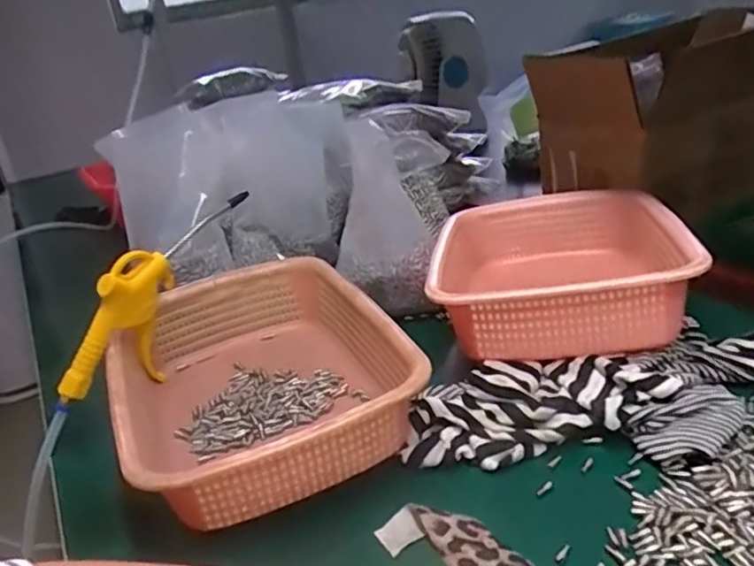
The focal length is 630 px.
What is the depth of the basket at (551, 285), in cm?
60.7
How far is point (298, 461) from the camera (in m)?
0.49
